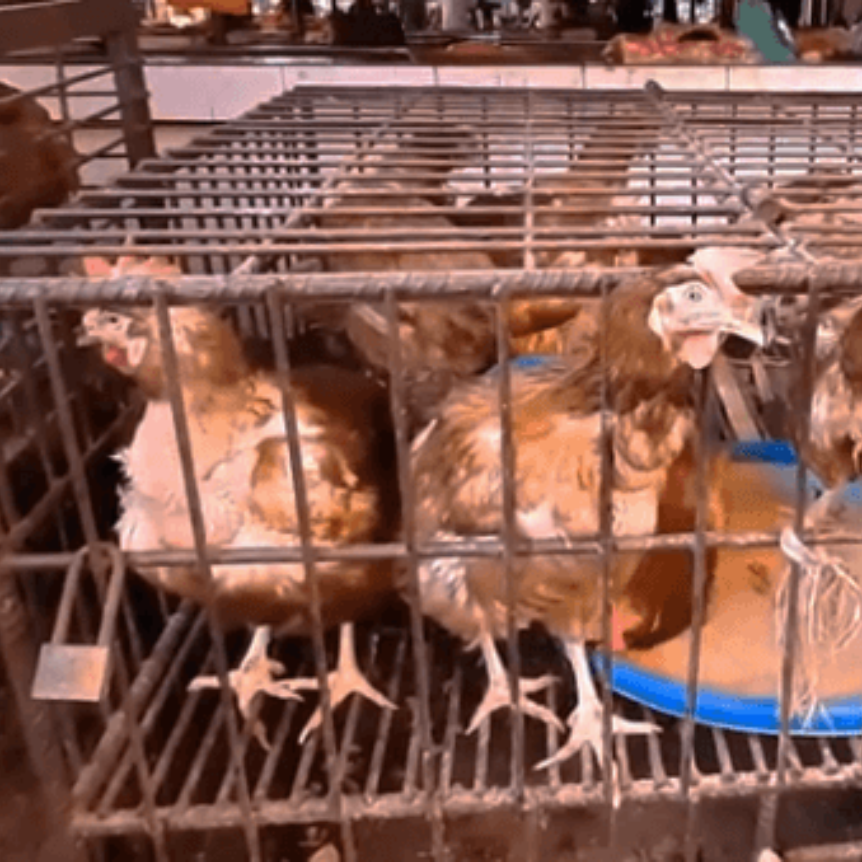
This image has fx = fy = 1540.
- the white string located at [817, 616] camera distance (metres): 1.140
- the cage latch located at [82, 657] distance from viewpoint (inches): 36.8
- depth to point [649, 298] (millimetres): 985
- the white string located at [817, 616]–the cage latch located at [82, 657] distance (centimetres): 51.2
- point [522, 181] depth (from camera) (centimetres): 131.4
